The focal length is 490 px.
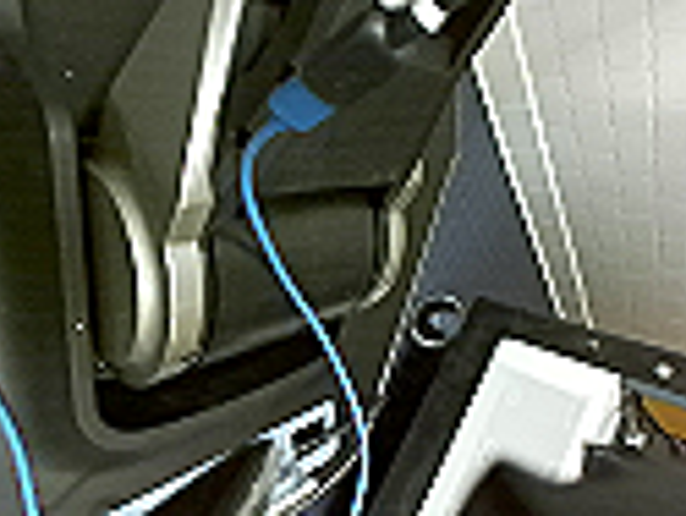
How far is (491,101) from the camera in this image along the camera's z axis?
47.39 inches

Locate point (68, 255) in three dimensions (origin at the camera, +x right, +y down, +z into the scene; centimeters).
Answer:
(-13.0, -0.1, 23.1)

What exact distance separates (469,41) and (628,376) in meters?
0.854

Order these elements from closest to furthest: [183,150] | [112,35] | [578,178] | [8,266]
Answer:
1. [183,150]
2. [8,266]
3. [112,35]
4. [578,178]

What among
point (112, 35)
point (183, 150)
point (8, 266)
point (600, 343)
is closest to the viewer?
point (183, 150)

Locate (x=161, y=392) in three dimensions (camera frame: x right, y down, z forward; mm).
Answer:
(-120, 90, 323)

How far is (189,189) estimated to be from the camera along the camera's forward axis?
198 millimetres

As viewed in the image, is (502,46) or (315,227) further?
(502,46)

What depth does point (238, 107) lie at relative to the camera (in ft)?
0.635

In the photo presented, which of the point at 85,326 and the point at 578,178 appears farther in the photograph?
the point at 578,178

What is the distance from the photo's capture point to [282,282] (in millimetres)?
258

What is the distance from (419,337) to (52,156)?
1100 mm

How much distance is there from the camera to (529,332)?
1022mm

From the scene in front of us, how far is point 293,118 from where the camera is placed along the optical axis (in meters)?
0.154

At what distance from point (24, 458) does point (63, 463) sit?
24 mm

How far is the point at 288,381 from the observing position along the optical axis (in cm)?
36.6

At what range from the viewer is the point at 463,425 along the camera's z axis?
3.316 ft

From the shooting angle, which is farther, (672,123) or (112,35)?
(672,123)

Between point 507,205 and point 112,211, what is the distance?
1.450m

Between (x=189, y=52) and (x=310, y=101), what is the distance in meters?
0.078

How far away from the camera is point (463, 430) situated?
1.006 m

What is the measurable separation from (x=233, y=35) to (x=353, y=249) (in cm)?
14.3

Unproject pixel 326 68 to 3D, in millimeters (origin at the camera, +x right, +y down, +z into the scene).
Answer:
(-4, -50, 133)
